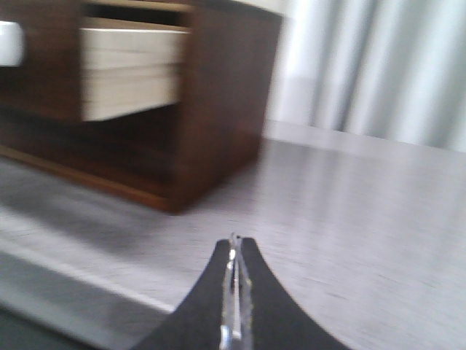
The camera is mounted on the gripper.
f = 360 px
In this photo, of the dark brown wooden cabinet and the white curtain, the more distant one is the white curtain.
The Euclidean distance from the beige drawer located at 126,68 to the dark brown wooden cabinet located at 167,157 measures 9.6 centimetres.
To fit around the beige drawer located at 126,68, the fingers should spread 6.6 centimetres.
